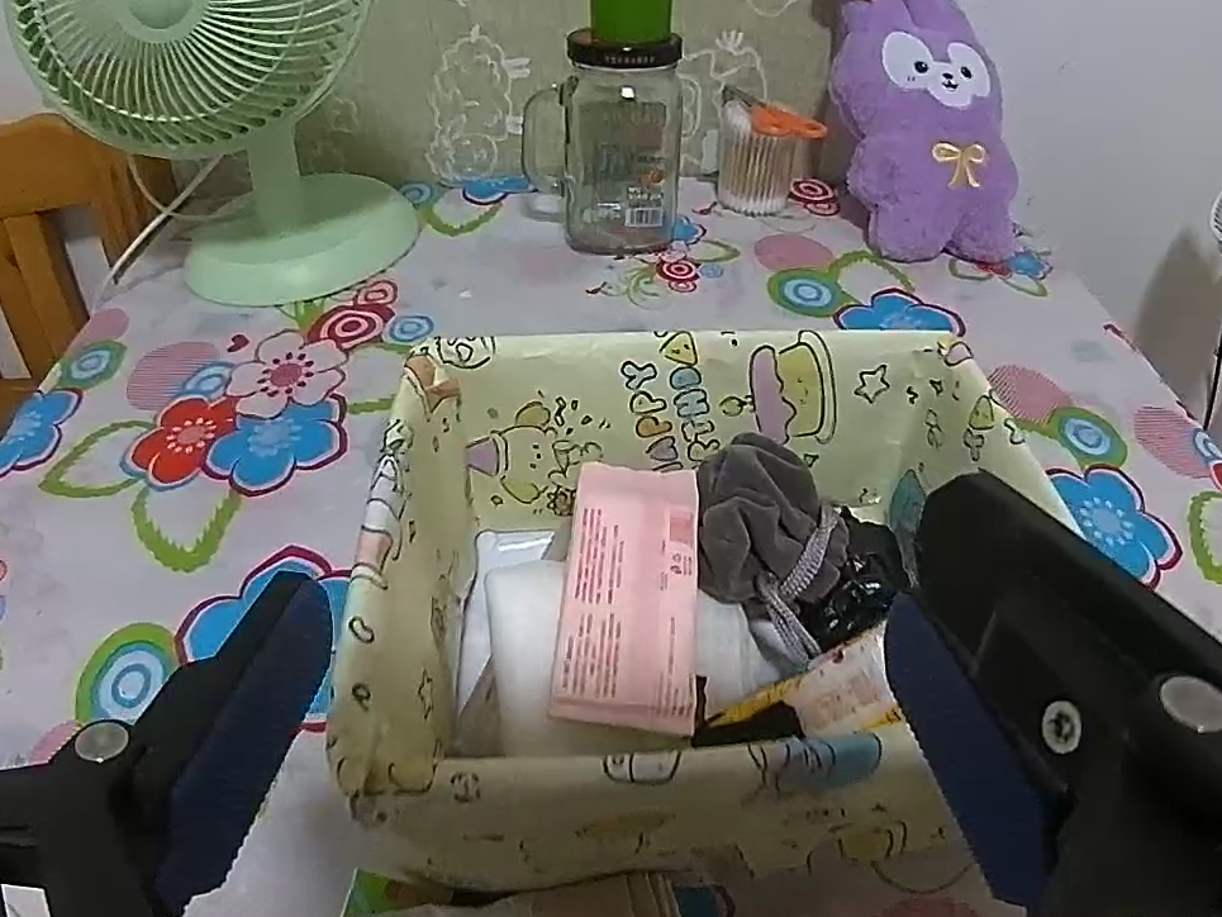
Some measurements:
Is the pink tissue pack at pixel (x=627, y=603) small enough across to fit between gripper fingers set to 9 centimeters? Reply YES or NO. YES.
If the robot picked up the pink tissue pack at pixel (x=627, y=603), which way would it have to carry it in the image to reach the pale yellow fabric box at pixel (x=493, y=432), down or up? up
